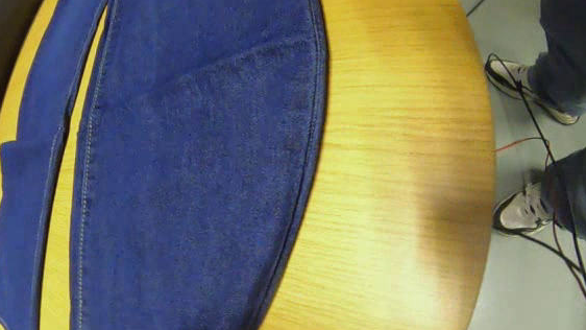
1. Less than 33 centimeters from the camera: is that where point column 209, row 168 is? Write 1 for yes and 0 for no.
1
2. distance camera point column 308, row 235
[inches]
It's 5.1 inches away.
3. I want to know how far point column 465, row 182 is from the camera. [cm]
Roughly 10.6 centimeters.
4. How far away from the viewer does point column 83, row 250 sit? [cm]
It's roughly 20.2 centimeters from the lens.
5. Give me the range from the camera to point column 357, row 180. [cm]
Somewhere near 12.5 centimeters.
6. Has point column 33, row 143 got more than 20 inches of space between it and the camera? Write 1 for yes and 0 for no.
0
